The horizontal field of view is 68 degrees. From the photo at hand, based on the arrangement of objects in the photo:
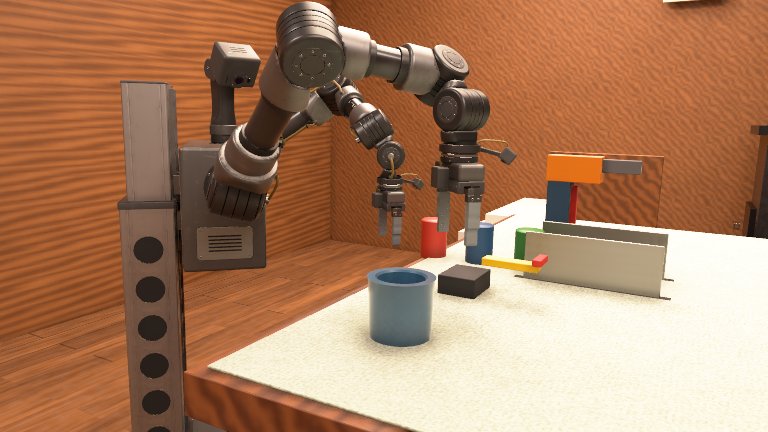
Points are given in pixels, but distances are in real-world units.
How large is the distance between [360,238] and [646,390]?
434.2 centimetres

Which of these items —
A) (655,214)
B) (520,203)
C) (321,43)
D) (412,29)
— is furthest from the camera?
(412,29)

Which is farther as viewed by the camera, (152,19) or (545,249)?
(152,19)

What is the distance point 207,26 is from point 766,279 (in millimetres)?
3410

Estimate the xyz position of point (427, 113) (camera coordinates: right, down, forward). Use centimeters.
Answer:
(34.6, -81.5, 451.2)

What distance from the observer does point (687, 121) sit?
3.65 metres

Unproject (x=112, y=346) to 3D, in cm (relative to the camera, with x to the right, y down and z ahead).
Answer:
(-129.0, 62.0, 269.8)

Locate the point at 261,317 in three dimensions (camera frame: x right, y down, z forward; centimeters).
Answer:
(-67.5, 55.9, 312.8)

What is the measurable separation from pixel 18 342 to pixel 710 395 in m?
2.99

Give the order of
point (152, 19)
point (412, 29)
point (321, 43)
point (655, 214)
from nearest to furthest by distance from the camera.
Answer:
1. point (321, 43)
2. point (655, 214)
3. point (152, 19)
4. point (412, 29)

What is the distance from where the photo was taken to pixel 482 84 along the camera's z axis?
4265 millimetres

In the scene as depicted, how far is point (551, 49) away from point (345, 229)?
2.25 m

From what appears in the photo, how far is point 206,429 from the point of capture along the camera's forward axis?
5.047ft

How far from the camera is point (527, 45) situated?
4067mm

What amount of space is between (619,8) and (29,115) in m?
3.53

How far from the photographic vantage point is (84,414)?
2.09m

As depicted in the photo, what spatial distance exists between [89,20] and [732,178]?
3.86m

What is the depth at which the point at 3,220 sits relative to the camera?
8.784ft

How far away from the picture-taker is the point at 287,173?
4.51 metres

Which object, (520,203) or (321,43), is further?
(520,203)

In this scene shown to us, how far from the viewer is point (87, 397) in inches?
87.06

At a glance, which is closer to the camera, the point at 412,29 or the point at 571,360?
the point at 571,360

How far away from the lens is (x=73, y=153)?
2945mm
